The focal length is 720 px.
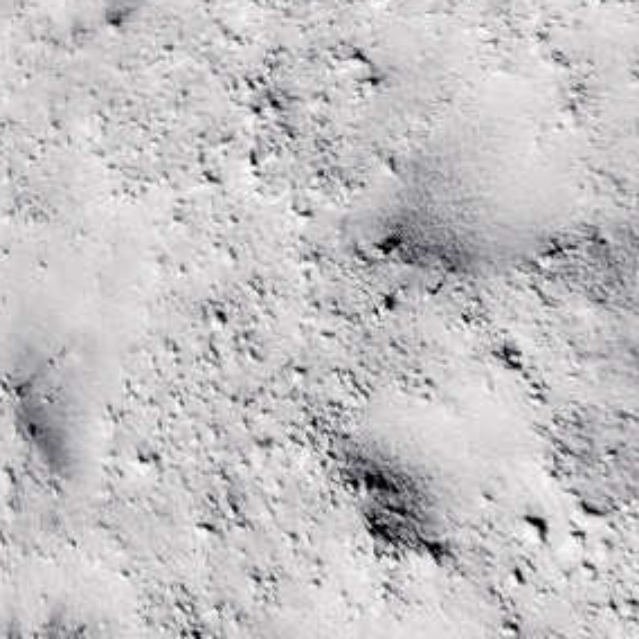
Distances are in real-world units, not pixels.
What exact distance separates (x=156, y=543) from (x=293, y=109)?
2.44 meters

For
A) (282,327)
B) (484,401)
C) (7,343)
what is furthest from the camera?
(7,343)

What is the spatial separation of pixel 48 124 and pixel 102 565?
3211mm

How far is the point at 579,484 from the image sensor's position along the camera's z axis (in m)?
2.74

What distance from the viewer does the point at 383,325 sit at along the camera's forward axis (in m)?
3.39

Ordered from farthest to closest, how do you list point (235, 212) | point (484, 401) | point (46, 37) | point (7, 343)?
point (46, 37), point (7, 343), point (235, 212), point (484, 401)

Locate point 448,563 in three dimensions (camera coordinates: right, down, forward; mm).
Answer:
(521, 1000, 2845)

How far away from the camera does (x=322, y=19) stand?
4.28 metres

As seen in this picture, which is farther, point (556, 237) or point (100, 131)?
point (100, 131)

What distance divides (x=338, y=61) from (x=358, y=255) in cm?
116

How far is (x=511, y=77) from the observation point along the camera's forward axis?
3555mm

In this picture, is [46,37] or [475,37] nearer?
[475,37]

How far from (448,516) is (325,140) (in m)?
2.07

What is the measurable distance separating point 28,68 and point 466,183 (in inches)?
150

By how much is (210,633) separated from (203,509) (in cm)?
61

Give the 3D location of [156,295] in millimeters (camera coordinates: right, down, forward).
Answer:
(-952, -113, 4172)

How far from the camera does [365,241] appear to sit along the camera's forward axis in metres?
3.61

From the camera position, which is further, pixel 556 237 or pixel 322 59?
pixel 322 59

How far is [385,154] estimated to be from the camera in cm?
374

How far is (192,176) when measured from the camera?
4359mm

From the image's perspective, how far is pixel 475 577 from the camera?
9.11ft

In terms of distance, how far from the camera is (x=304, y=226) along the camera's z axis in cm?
383

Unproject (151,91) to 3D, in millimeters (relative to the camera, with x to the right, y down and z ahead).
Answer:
(-1086, -1405, 4813)
